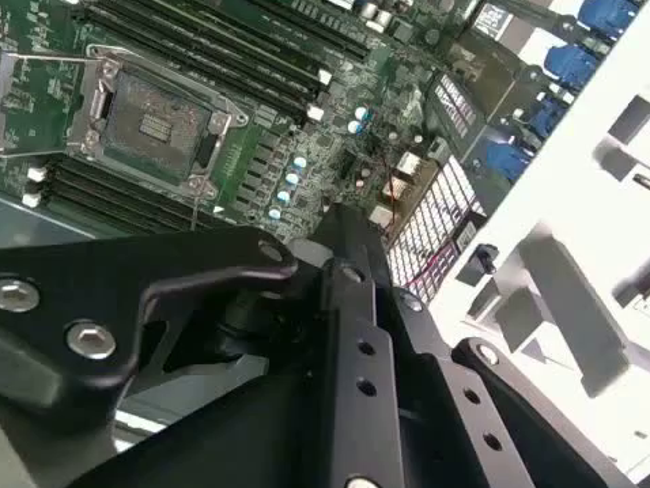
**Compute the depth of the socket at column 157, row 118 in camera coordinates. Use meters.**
~0.337 meters.

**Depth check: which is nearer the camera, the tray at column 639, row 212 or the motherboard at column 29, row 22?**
The motherboard.

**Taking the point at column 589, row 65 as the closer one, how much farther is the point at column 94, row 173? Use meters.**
~0.171 meters.

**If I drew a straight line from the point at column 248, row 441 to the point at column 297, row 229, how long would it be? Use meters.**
~0.309 meters.

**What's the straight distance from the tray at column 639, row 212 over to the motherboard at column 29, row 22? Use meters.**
~0.415 meters.

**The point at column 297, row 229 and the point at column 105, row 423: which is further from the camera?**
The point at column 297, row 229.

